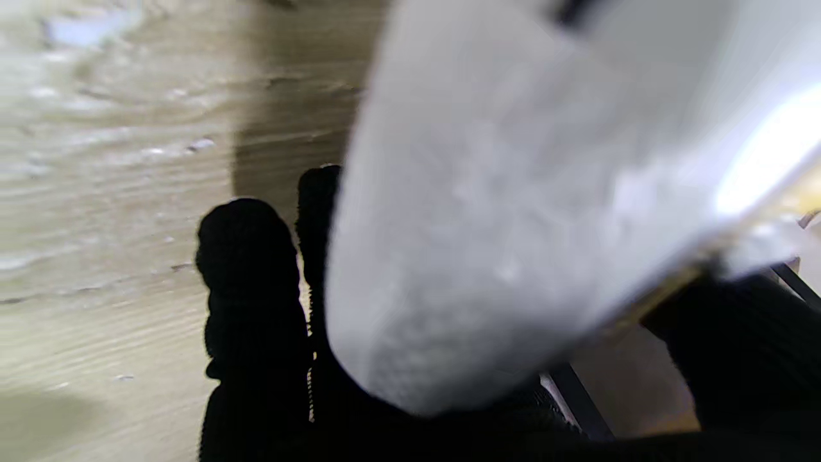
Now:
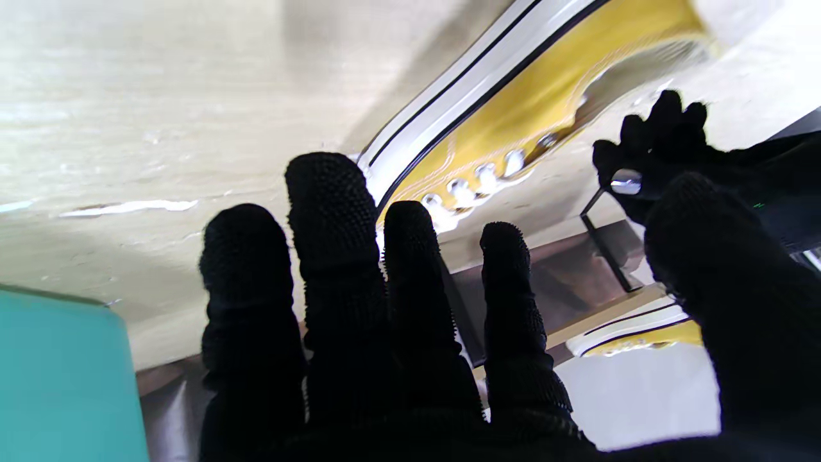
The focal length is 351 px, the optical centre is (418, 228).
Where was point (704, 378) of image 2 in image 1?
out of view
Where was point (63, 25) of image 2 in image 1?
out of view
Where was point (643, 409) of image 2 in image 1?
out of view
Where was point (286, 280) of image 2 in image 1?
on the gripper
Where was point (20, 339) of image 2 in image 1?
out of view
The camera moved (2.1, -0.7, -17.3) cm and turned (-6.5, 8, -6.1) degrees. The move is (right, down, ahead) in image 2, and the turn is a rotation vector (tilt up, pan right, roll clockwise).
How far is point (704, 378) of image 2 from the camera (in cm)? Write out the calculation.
Same point in image 1: out of view, so can't triangulate
Depth ≈ 67.8 cm
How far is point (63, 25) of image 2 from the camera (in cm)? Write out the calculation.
Same point in image 1: out of view, so can't triangulate
Depth ≈ 10.5 cm
